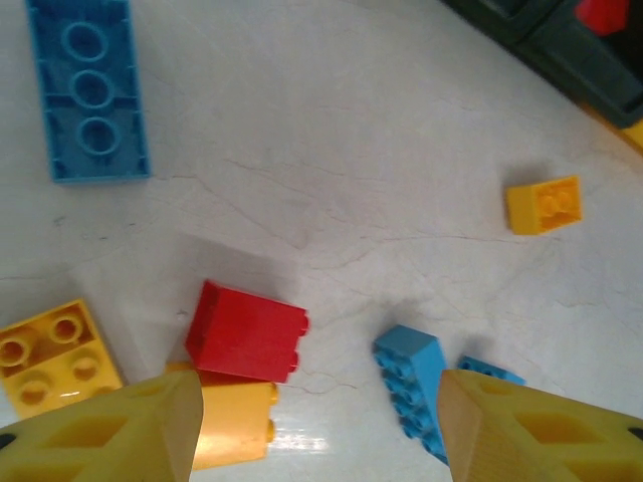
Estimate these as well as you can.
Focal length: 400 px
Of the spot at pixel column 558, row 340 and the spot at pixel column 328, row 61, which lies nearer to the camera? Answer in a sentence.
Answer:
In the depth comparison of the spot at pixel column 558, row 340 and the spot at pixel column 328, row 61, the closer one is the spot at pixel column 328, row 61.
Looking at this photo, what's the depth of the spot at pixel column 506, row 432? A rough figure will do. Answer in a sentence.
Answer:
The spot at pixel column 506, row 432 has a depth from the camera of 62 millimetres.
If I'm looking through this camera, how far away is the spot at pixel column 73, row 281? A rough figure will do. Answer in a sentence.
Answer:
The camera depth at the spot at pixel column 73, row 281 is 154 millimetres.
